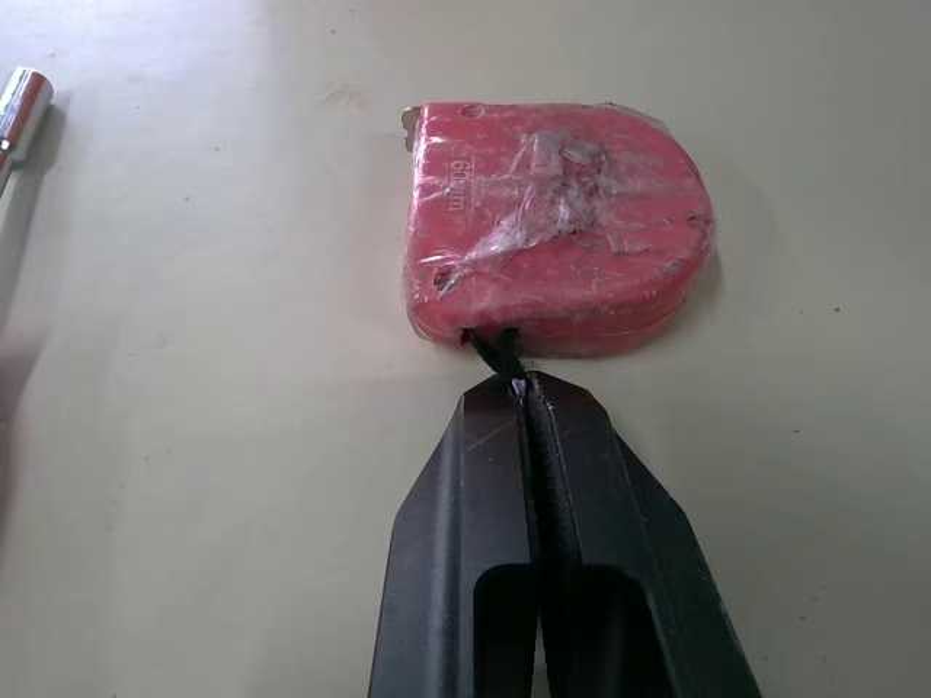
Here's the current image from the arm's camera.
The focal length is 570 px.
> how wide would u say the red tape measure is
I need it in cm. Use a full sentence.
The estimated width of the red tape measure is 5.5 centimetres.
